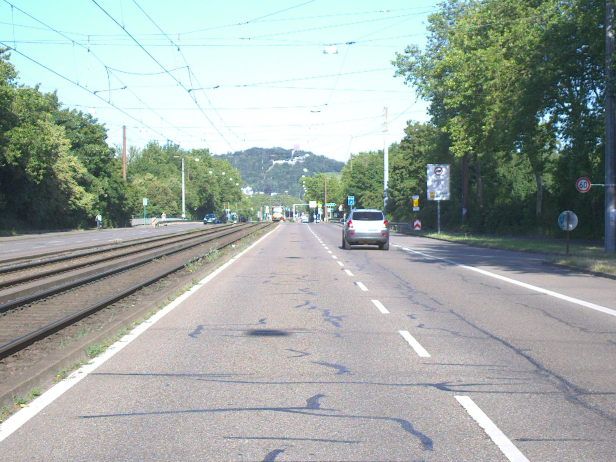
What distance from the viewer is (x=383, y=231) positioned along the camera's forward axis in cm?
5307

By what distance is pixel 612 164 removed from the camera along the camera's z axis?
66504mm

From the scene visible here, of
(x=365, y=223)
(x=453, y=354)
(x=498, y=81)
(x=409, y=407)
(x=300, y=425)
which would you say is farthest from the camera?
(x=498, y=81)

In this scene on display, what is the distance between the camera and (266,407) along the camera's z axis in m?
10.2

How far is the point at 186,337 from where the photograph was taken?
15.7 m

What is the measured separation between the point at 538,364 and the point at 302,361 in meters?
2.38

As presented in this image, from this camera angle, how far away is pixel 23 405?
10.0 m

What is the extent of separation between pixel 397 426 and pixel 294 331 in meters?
7.23

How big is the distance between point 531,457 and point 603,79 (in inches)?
2177

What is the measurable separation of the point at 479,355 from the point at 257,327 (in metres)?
3.80

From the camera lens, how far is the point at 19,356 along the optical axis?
47.5 feet

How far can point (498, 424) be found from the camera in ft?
31.4

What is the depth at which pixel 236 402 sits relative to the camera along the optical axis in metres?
10.4

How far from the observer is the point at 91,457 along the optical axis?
8.13 metres

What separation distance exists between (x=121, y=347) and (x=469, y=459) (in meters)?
6.99

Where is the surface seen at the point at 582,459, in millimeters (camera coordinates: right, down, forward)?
(1704, 1410, 8183)

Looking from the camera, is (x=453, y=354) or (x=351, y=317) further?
(x=351, y=317)

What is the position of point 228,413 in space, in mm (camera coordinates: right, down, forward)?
(-598, 1359, 9888)

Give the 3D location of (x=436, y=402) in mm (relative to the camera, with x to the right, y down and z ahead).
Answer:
(1035, 1371, 10636)

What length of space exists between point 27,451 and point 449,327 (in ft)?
32.5

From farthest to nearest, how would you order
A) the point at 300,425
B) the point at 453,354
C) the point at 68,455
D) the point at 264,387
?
the point at 453,354 → the point at 264,387 → the point at 300,425 → the point at 68,455

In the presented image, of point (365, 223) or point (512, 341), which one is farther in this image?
point (365, 223)

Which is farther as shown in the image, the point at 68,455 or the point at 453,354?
the point at 453,354
